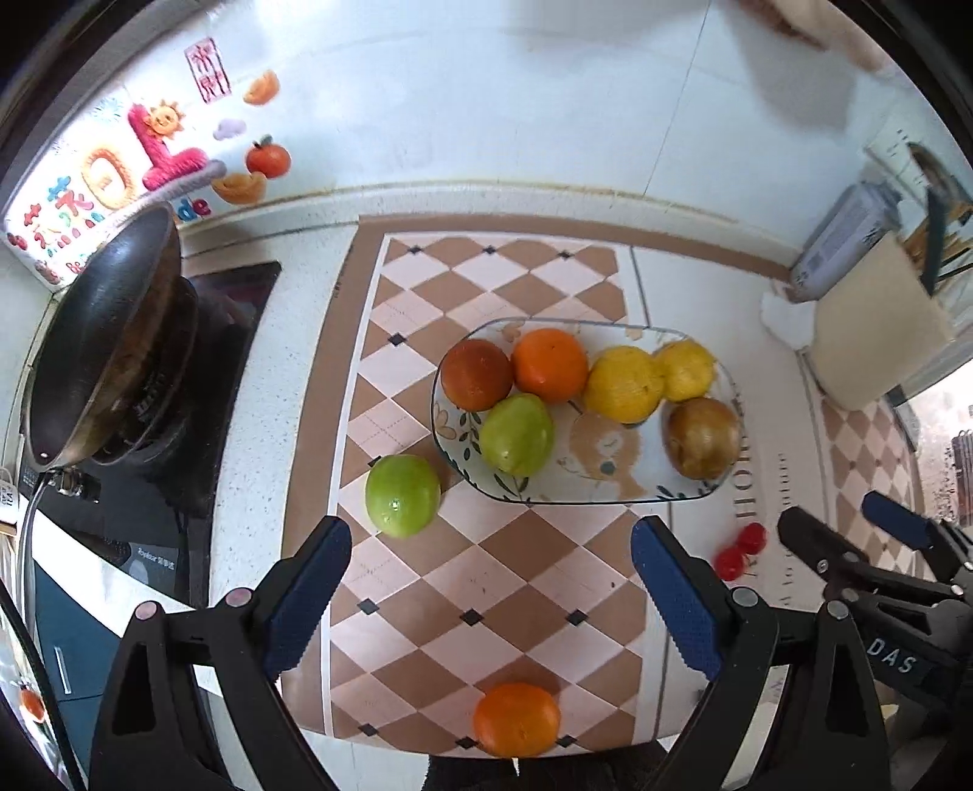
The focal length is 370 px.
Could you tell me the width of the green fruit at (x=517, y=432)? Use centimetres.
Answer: 5.2 centimetres
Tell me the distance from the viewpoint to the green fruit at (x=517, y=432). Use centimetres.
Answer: 25.4 centimetres
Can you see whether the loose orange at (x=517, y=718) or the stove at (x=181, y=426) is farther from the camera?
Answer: the stove
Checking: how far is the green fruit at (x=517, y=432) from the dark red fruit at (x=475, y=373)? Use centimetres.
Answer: 5.1 centimetres
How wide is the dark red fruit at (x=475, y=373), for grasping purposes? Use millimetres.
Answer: 53 millimetres
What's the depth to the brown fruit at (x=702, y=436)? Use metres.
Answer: 0.248 metres
